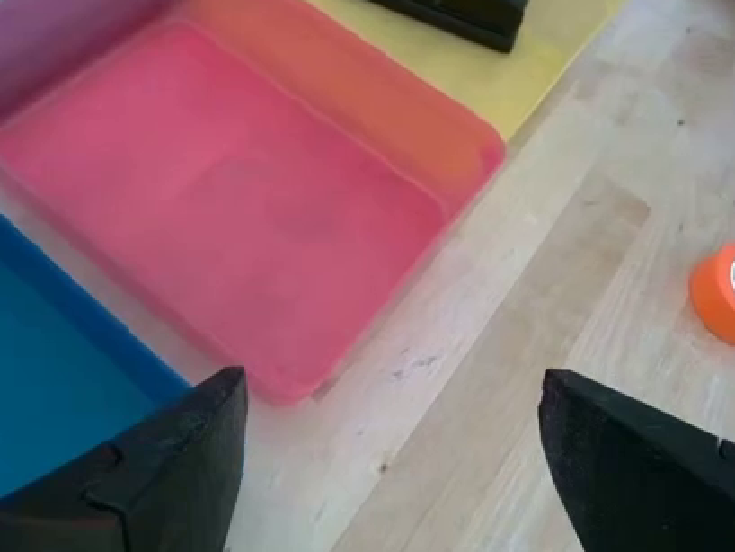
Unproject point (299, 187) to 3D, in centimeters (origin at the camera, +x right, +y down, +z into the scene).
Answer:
(-4.3, -5.4, 35.7)

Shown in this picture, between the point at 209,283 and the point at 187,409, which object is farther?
the point at 209,283

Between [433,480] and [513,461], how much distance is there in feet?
0.15

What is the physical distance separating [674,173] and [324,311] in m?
0.28

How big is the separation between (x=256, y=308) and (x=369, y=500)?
116 mm

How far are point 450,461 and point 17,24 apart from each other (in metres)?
0.33

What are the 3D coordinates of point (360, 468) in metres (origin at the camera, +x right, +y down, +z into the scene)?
(-0.004, 0.096, 0.289)

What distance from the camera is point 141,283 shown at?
0.899 ft

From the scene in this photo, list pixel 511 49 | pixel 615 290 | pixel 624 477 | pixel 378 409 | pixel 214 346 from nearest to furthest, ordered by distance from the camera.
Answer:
pixel 624 477 → pixel 214 346 → pixel 378 409 → pixel 615 290 → pixel 511 49

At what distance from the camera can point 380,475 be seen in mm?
289

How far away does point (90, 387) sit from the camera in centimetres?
27.8

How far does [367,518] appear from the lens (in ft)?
0.91

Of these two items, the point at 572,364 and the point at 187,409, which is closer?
the point at 187,409

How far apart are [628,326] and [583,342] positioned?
3.4 cm

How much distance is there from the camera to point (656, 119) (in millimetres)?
448

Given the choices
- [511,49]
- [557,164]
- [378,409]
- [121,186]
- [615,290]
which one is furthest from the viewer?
[511,49]

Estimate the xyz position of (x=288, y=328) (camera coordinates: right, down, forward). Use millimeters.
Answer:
(-43, 28, 315)

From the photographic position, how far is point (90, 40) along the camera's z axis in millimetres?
354

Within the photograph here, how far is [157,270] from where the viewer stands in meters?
0.32

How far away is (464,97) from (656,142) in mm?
147

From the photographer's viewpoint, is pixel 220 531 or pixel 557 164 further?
pixel 557 164

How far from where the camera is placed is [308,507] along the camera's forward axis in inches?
10.84

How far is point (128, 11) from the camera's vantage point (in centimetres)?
36.5
